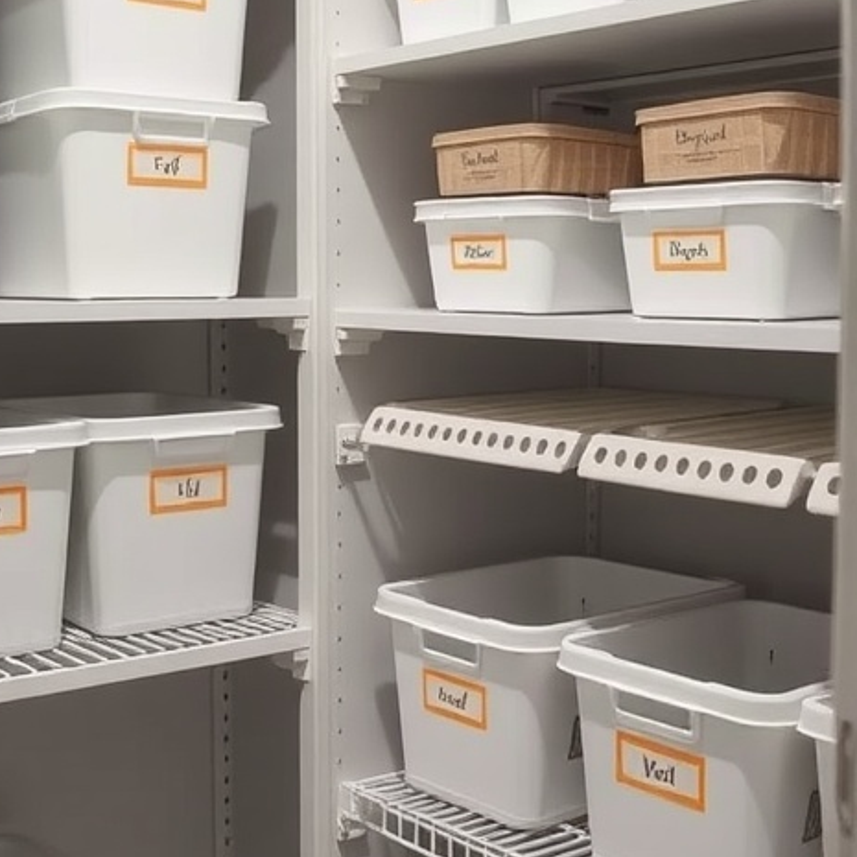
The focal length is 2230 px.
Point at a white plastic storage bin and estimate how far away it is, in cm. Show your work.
Position in the image: (507, 675)
Edges: (424, 787), (599, 557)
Size in the image = √((599 − 424)² + (787 − 557)²) = 289 px
True size ≈ 37.3 cm
Depth = focal length × true size / size in the image = 2230 × 37.3 / 289 = 287.8 cm
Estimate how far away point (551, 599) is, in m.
3.293
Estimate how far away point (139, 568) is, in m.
2.930
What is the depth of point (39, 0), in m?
2.870
